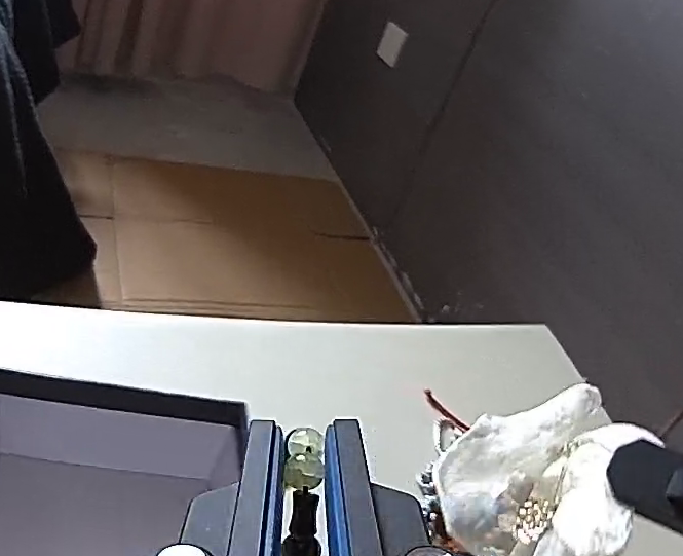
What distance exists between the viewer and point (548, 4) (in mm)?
922

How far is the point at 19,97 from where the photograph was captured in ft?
2.153

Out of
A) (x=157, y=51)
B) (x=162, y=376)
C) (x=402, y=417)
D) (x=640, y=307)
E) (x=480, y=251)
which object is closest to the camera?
(x=162, y=376)

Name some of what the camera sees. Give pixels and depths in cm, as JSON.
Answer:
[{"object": "open black box", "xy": [100, 486], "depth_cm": 24.7}, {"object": "dark wall panel", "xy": [654, 24], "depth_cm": 74.1}]

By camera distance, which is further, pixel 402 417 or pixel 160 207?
pixel 160 207

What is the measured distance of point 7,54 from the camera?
61.4 cm

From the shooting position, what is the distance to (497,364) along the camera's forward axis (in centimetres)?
42.0

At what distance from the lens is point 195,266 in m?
1.087

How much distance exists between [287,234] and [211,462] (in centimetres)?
101.1

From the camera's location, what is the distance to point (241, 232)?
47.64 inches

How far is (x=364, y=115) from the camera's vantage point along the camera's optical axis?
143.5cm

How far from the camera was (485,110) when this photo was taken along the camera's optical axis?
3.494ft

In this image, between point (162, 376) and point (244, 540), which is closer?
point (244, 540)

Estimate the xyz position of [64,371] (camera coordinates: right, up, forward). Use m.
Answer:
(-0.136, -0.047, 0.289)

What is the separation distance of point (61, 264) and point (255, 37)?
0.946 m

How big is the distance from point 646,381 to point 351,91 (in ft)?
3.316

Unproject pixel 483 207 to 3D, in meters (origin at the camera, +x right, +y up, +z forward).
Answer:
(0.243, 0.120, 1.060)

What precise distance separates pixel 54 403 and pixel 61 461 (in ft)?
0.138
